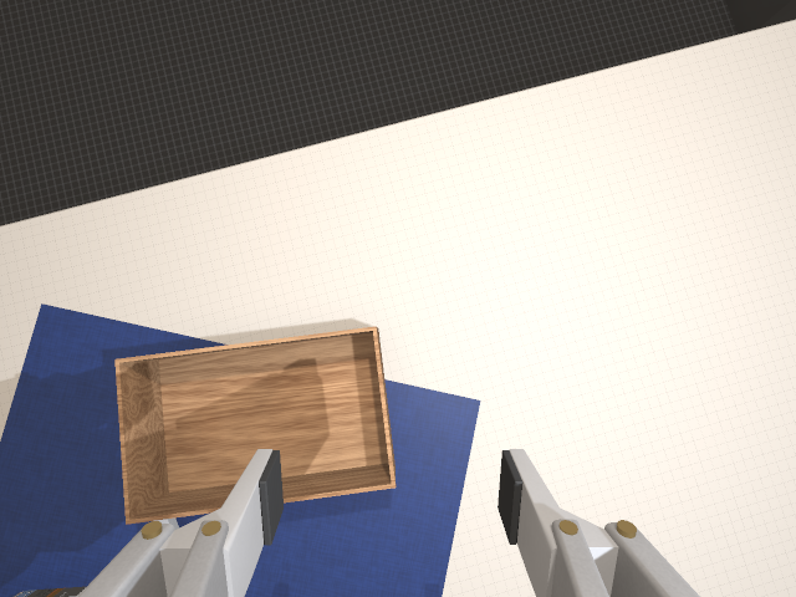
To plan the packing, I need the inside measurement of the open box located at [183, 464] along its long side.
197 mm
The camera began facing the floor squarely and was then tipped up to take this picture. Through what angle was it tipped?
5 degrees
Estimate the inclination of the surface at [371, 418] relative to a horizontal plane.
0 degrees
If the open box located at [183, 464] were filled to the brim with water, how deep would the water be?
58 mm
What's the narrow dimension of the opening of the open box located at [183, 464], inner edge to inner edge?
117 mm
